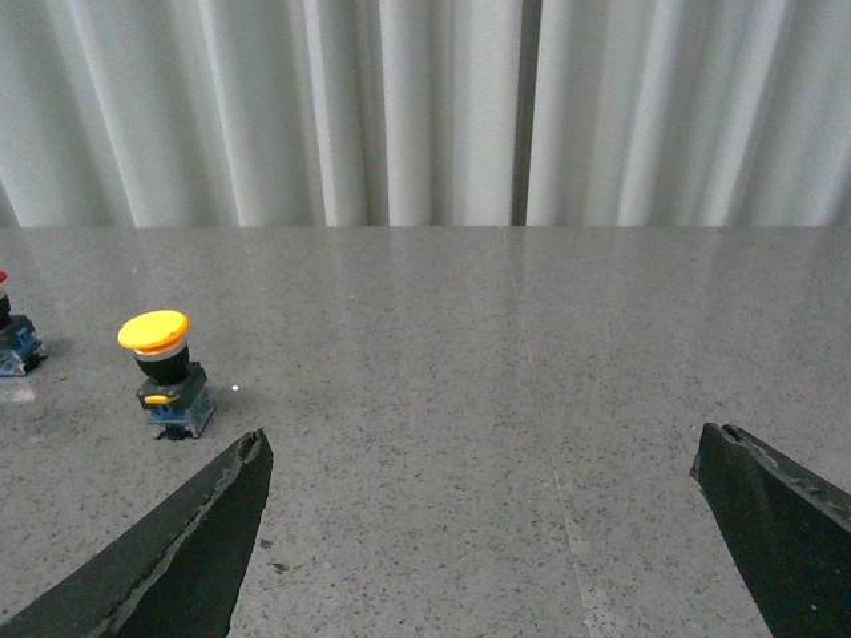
(1) Which way to the yellow cap @ (154,331) from the tool tip, left or right?
Solution: left
